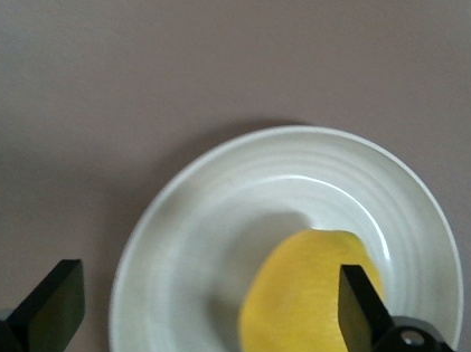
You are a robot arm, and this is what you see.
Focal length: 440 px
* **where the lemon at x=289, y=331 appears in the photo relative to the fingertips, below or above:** below
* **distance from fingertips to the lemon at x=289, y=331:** 2.2 inches
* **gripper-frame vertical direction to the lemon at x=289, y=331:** down
